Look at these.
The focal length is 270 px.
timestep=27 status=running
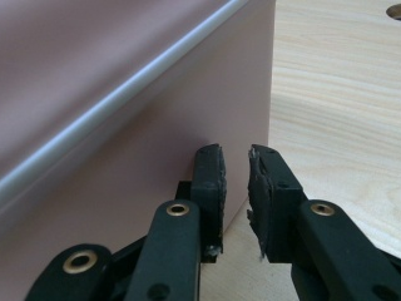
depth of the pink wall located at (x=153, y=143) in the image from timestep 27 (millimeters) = 84
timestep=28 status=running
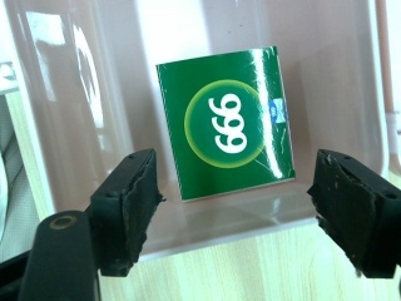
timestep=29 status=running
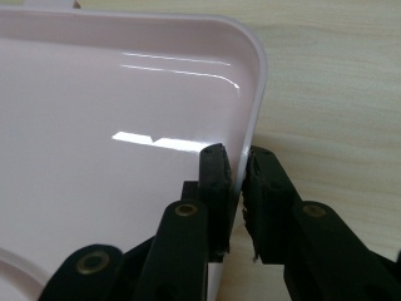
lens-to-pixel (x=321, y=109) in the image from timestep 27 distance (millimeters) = 223
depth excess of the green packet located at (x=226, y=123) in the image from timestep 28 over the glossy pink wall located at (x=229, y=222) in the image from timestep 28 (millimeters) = 28
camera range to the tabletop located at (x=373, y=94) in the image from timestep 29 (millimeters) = 167
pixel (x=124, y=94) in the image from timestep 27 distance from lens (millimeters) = 72
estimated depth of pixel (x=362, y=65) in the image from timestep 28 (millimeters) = 126
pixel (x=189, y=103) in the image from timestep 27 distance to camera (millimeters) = 91
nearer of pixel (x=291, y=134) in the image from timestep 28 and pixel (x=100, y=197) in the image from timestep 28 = pixel (x=100, y=197) in the image from timestep 28
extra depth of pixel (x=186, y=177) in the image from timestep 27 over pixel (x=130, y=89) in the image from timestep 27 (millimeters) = 31
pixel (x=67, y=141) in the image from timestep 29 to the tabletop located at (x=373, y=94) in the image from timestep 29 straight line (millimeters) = 201
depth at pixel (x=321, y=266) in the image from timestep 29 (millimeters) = 53
